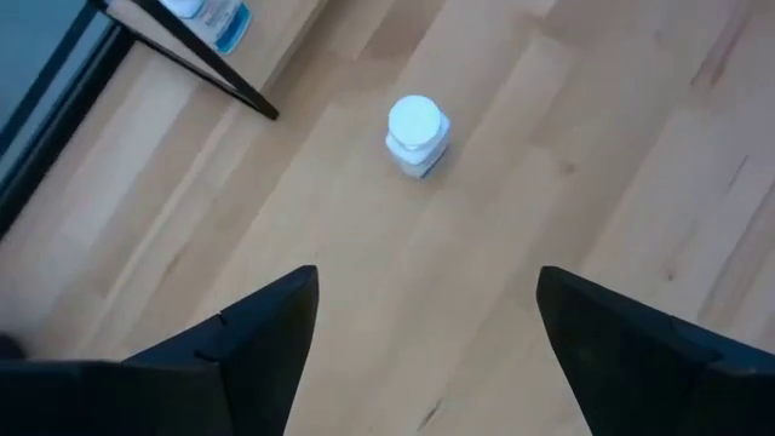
Straight-line range from the fingertips to the white bottle at (418,121): 203 millimeters.
